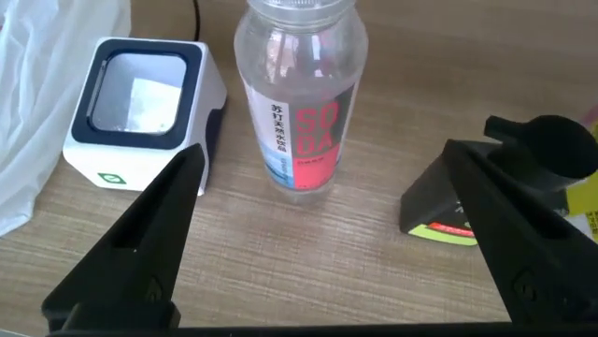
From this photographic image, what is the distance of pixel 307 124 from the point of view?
159mm

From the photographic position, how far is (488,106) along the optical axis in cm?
31.8

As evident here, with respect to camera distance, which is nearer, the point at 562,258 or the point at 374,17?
the point at 562,258

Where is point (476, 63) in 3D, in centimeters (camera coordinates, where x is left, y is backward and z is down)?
(-20.2, -34.0, -11.8)

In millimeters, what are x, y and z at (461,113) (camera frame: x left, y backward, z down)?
(-170, -313, -55)

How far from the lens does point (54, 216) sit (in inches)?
9.97

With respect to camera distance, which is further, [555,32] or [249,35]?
[555,32]

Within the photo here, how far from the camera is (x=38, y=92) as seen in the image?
242 millimetres

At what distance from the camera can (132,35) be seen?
341mm

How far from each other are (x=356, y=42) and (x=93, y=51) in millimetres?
230

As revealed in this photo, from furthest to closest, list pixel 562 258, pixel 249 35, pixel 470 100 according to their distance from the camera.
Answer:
pixel 470 100, pixel 249 35, pixel 562 258

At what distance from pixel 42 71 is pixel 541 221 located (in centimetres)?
32.8

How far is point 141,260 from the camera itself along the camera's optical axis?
0.072 meters

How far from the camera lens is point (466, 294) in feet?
0.791

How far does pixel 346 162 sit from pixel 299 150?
11.2cm

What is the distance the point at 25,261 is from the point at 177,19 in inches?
11.25

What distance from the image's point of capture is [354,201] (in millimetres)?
271

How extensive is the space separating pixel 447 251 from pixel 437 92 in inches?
6.58

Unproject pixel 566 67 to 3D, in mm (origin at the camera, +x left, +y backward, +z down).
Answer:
(-307, -341, -113)

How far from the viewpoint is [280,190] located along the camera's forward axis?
0.265m

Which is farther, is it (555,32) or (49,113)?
(555,32)

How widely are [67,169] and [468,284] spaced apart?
0.359m

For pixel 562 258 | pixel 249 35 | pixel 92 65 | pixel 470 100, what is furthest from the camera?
pixel 470 100
